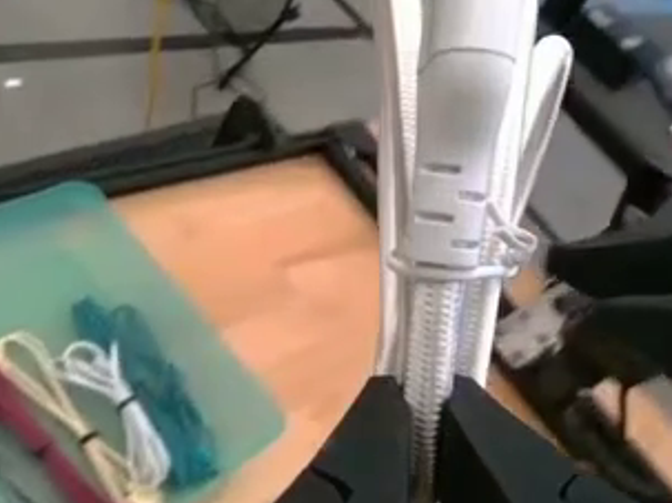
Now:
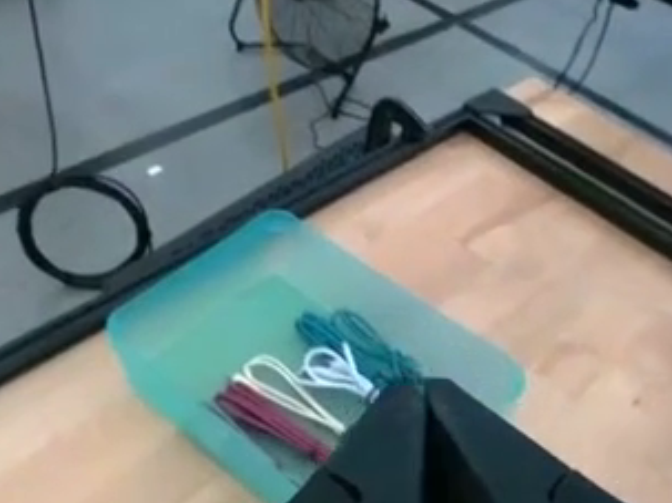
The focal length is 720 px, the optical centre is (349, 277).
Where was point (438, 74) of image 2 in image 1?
[333, 79]
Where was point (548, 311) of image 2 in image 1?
[339, 357]
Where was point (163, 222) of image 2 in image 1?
[1, 143]
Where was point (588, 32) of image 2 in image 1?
hidden
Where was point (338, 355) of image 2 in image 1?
[102, 353]
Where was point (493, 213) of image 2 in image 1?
[320, 245]
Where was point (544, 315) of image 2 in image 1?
[333, 361]
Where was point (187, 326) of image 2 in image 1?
out of view
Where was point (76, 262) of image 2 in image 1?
out of view
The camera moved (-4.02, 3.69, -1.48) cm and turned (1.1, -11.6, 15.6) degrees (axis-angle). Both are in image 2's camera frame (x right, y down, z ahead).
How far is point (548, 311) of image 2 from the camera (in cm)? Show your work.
Same point in image 1: (339, 357)
Lens distortion: small
Without the rotation = (339, 357) rotated by (-1.1, 11.6, -15.6) degrees = (509, 352)
Parallax in y = 352 - 311 = 41 px
Pixels from centre = 352 - 277 = 75 px
Depth = (focal length * move down - pixels from centre * move ahead) / parallax = (720 * 3.69 - 75 * (-1.48)) / 41 = (2656.8 - (-111)) / 41 = 2767.8 / 41 = 67.5 cm
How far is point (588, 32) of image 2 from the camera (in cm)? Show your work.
Same point in image 1: hidden, so can't triangulate
Depth: about 315.4 cm
